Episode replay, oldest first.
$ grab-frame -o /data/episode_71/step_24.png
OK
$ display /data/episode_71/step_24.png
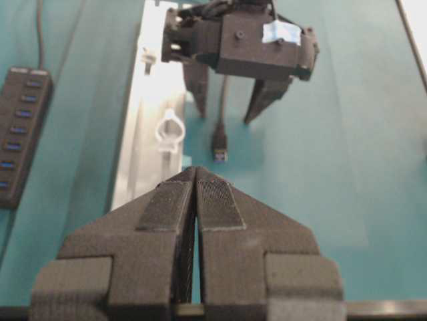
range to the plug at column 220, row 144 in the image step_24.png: 460 mm.
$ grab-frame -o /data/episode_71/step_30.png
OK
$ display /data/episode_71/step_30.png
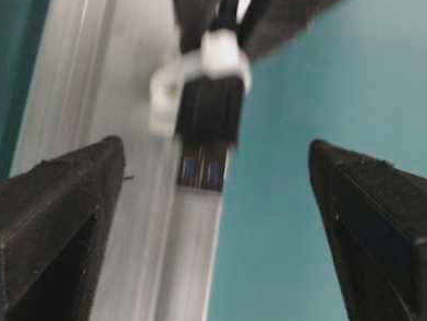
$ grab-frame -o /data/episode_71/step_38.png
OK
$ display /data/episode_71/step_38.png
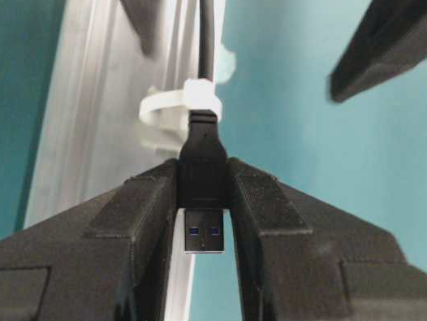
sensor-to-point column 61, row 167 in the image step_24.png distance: 418 mm.
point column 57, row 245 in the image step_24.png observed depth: 374 mm.
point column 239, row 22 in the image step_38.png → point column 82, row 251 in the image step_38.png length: 168 mm.
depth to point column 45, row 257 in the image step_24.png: 366 mm.
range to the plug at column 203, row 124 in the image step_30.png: 151 mm.
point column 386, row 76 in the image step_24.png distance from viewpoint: 563 mm.
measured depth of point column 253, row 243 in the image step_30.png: 224 mm.
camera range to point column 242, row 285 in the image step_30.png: 221 mm.
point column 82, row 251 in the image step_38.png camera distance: 82 mm.
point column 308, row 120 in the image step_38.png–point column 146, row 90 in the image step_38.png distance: 72 mm.
